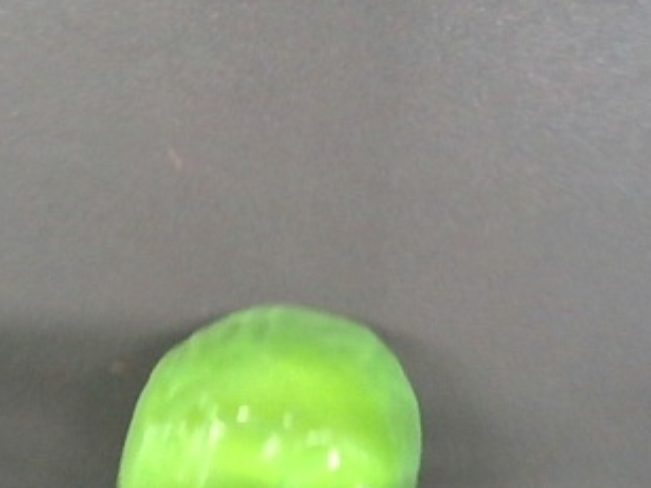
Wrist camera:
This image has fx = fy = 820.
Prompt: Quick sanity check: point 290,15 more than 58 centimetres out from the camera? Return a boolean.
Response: false

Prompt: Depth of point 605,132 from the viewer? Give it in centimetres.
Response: around 24 centimetres

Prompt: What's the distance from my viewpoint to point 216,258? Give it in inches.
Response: around 9 inches

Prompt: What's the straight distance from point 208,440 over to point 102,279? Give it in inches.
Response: around 3 inches

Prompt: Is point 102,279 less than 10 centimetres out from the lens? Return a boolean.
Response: false

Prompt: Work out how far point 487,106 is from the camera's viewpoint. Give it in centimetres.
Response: around 24 centimetres

